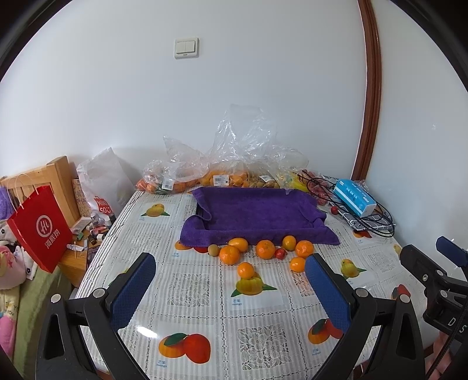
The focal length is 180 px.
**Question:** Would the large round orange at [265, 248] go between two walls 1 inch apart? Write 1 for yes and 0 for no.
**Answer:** 0

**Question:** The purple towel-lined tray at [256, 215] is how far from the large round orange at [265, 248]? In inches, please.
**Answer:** About 5.9 inches

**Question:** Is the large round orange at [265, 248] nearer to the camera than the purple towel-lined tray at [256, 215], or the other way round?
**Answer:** The large round orange

